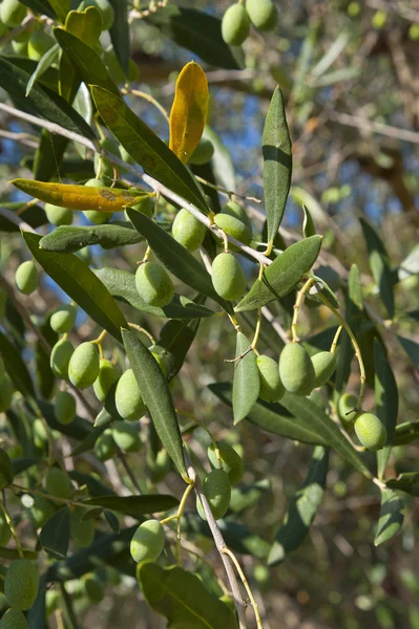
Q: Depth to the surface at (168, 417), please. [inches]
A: 16.4 inches
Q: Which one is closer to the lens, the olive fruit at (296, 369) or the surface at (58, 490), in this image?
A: the olive fruit at (296, 369)
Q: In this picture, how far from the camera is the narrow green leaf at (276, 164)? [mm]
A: 430 millimeters
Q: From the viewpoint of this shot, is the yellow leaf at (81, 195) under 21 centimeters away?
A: no
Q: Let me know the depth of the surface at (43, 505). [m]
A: 0.505 meters
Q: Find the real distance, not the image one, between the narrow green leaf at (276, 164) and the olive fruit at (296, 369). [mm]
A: 95 millimeters
